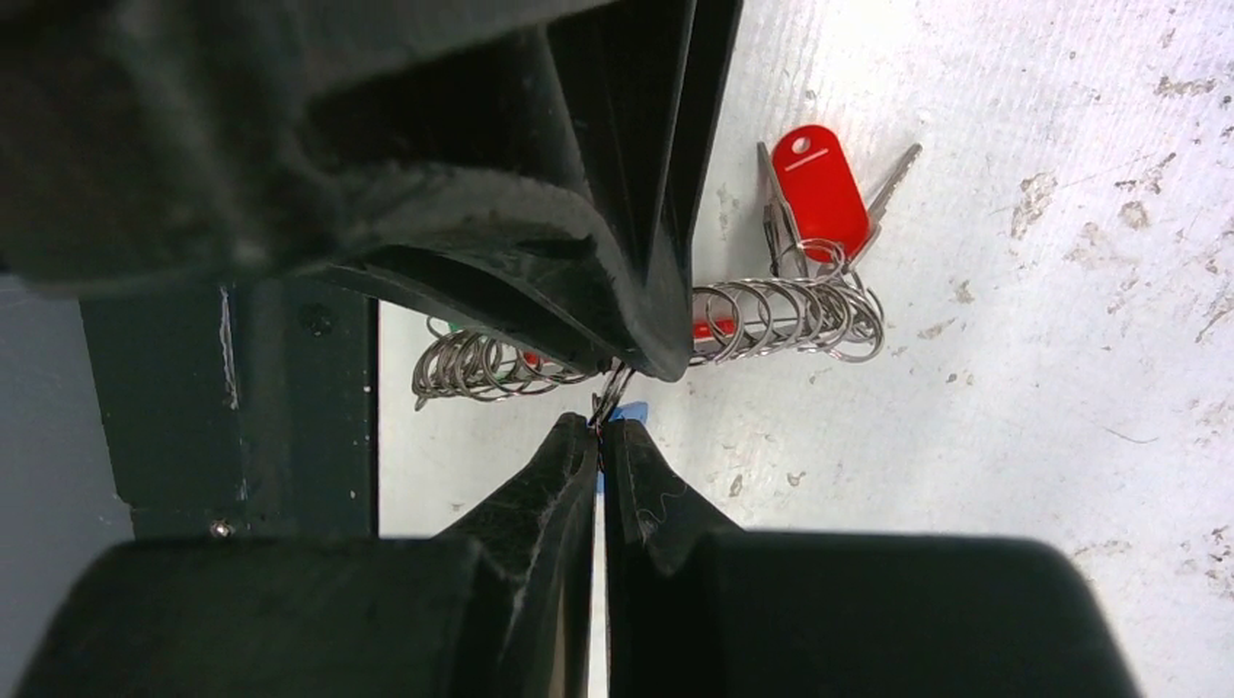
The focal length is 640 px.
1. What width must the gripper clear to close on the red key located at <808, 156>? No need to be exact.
22 millimetres
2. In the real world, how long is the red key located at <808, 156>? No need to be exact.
46 millimetres
